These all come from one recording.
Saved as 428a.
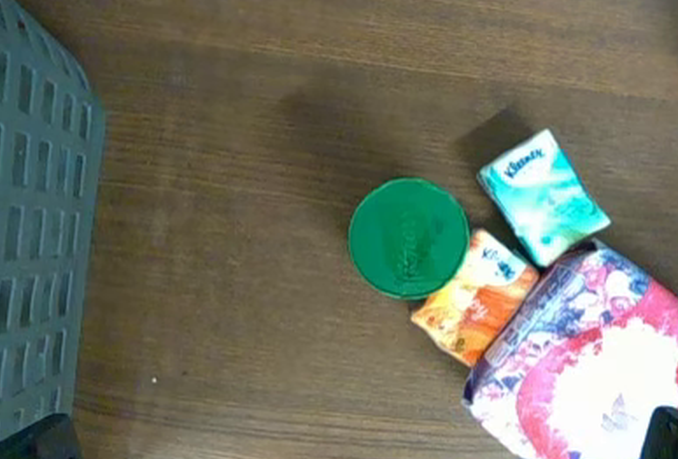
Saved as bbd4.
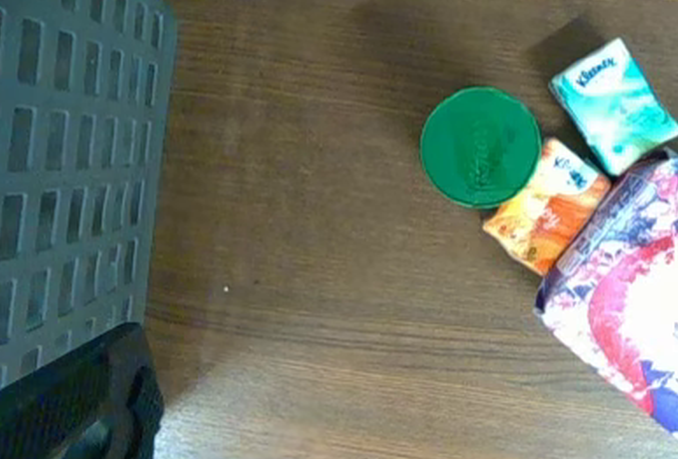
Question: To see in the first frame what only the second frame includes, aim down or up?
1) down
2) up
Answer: 1

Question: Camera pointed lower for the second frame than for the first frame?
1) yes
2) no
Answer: 1

